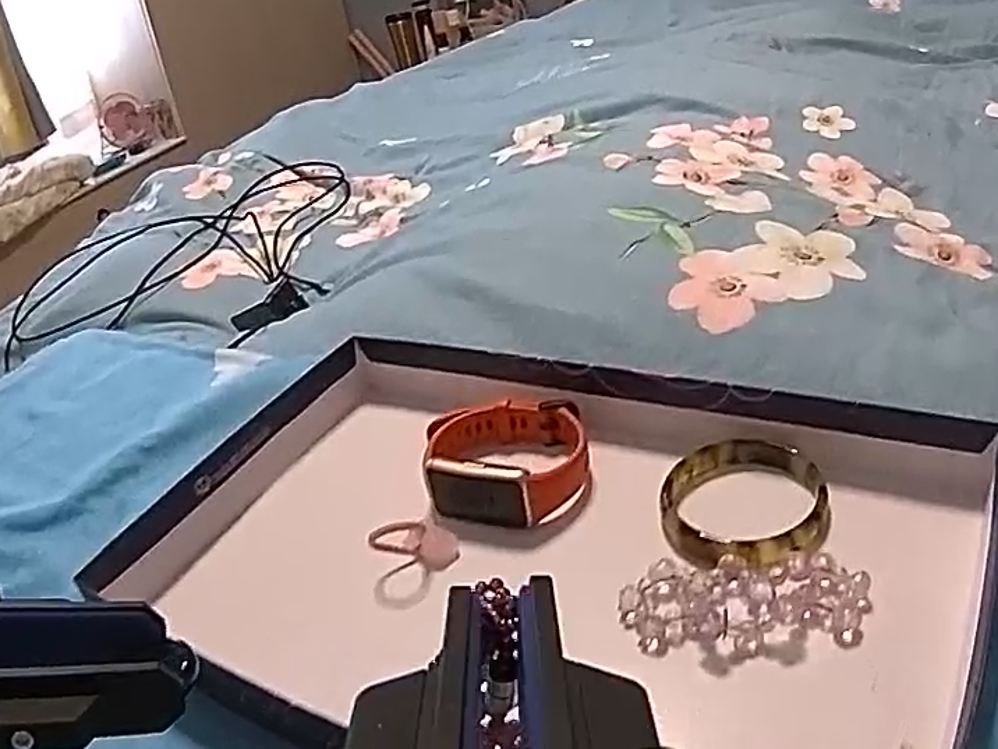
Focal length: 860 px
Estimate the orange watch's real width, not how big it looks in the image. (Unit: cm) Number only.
6.3

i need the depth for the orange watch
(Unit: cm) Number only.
32.2

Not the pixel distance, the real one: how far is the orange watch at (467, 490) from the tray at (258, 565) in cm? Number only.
9.2

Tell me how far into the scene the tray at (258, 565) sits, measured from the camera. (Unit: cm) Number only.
33.4

